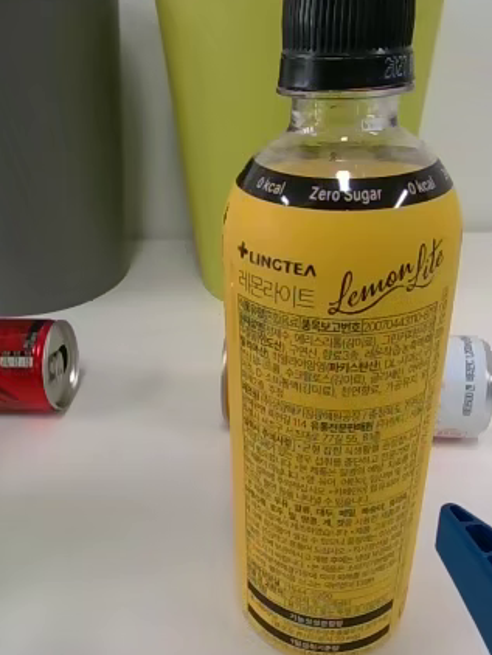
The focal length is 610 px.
[INFO] lens-to-spot at (187,505) distance: 28.6 centimetres
[INFO] the spot at (332,267) vs the spot at (204,435) nearer camera: the spot at (332,267)
[INFO] the yellow-labelled plastic bottle at (339,367) vs the gray bin at (8,151) nearer: the yellow-labelled plastic bottle
[INFO] the spot at (151,407) depth from viewpoint: 35.8 centimetres
